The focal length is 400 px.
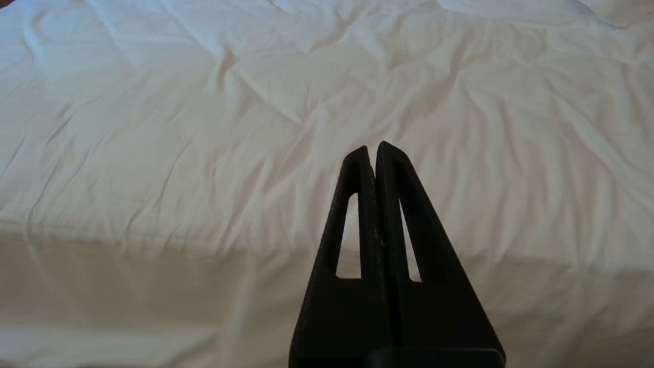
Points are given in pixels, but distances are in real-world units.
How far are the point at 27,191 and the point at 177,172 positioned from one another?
16.0cm

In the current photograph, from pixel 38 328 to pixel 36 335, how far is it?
13mm

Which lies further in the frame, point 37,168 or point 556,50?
point 556,50

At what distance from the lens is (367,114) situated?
1.454ft

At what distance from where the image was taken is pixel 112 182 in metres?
0.409

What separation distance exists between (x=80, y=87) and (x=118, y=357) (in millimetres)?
355

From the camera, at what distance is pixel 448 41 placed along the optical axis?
0.562 meters

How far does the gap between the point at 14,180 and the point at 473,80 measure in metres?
0.533

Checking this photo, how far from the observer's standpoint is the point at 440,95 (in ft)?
1.526

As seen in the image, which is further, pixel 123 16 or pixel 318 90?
pixel 123 16

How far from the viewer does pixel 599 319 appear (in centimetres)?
35.1

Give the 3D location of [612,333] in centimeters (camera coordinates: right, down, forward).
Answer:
(26.4, 13.8, 35.6)

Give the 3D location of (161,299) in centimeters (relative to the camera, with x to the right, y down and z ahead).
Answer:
(-18.5, 13.0, 45.0)

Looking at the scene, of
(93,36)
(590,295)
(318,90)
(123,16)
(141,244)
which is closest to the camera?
(590,295)

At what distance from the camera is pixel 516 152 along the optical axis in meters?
0.388

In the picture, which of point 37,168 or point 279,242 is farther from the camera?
point 37,168

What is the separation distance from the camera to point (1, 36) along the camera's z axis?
2.068 ft

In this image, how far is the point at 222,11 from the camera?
678 mm

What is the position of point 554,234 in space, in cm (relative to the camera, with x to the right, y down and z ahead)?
(20.1, 4.4, 34.1)

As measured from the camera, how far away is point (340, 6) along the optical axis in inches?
26.38

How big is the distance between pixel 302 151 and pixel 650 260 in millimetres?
328

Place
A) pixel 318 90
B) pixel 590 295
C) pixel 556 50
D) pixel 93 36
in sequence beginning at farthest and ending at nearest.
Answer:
pixel 93 36 > pixel 556 50 > pixel 318 90 > pixel 590 295

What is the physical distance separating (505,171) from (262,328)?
0.297 metres
